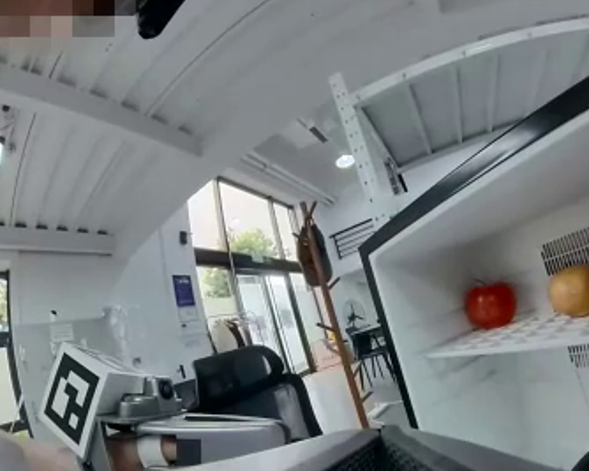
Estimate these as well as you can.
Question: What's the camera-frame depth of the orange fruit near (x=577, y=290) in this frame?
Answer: roughly 16 centimetres

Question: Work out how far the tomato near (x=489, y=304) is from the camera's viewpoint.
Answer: roughly 30 centimetres

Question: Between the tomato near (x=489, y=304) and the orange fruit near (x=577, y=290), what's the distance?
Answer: roughly 14 centimetres

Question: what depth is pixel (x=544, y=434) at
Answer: roughly 22 centimetres

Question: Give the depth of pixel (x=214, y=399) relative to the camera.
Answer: roughly 76 centimetres

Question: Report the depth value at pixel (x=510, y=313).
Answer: roughly 28 centimetres

